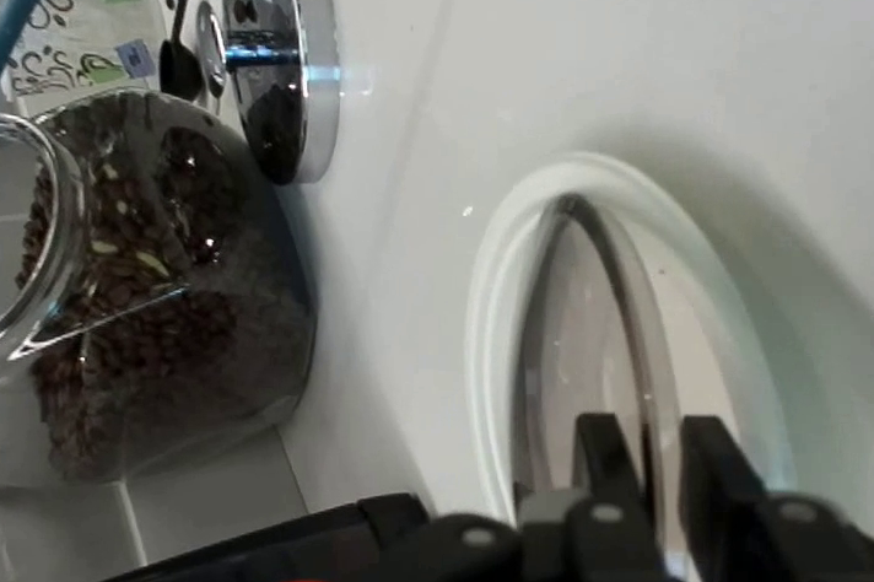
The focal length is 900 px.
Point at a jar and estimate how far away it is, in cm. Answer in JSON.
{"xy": [136, 357], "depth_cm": 44.9}
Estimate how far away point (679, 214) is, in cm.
20.7
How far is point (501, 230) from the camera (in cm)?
27.4
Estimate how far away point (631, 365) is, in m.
0.22
